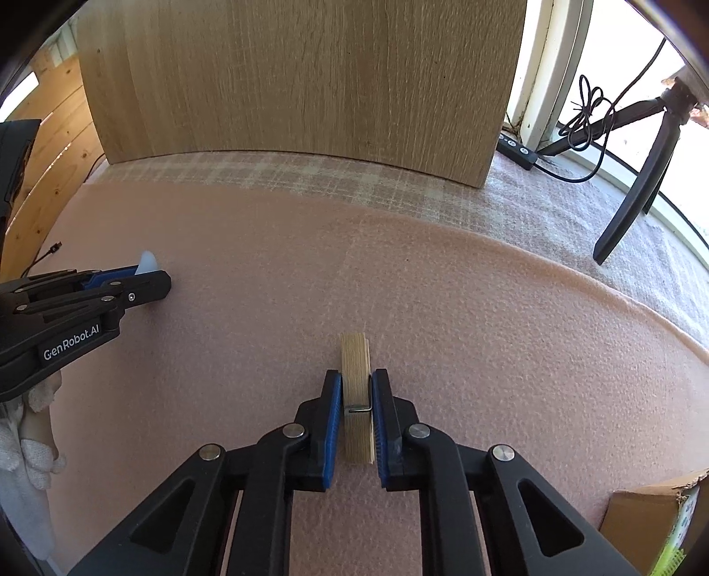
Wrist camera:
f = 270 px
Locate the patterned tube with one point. The camera can't see the patterned tube from here.
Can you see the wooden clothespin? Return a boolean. True
